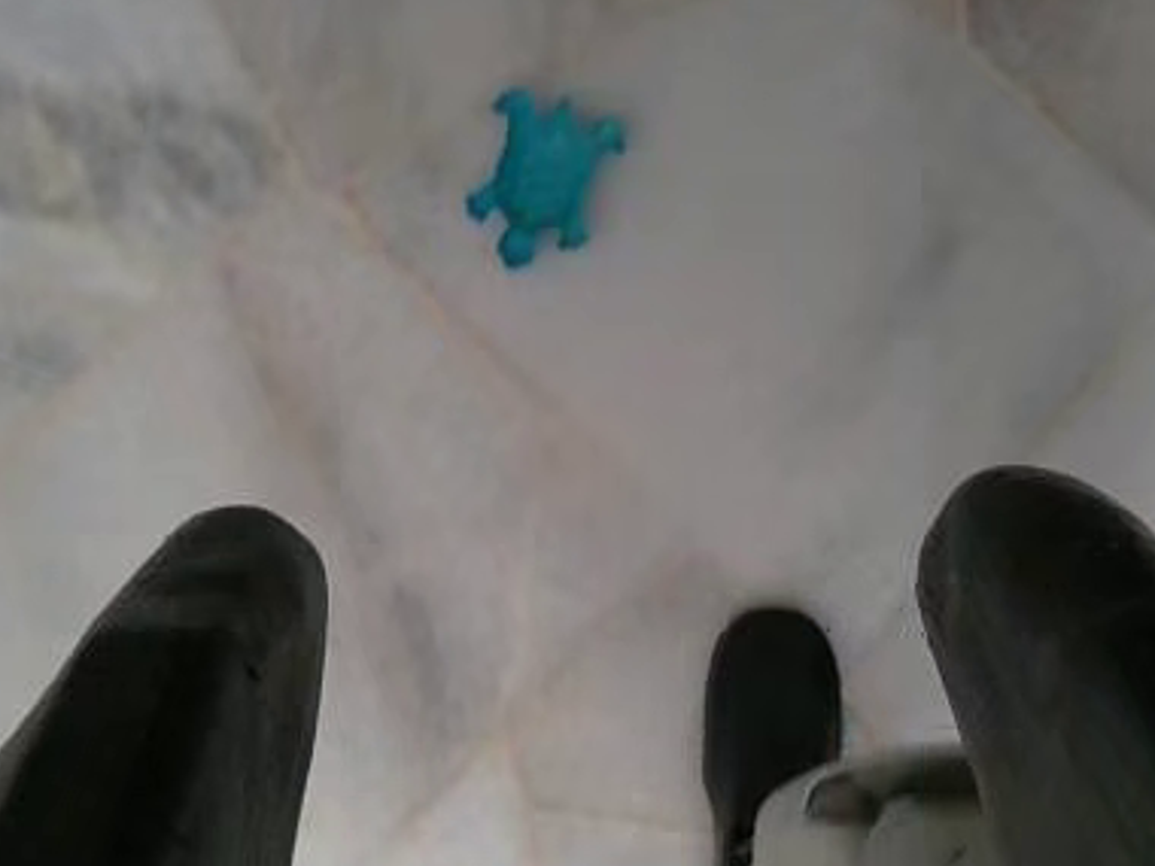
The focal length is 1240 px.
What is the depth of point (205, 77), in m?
0.68
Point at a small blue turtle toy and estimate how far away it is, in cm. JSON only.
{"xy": [551, 153], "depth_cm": 63.8}
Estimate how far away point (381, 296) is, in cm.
66.4
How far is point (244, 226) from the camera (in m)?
0.67
